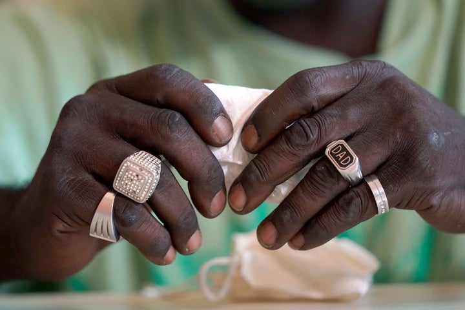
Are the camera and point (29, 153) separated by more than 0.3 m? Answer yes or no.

yes

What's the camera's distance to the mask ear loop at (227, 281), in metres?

0.405 m

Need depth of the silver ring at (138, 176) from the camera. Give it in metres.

0.316 m

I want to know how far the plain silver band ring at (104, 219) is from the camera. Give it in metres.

0.323 m

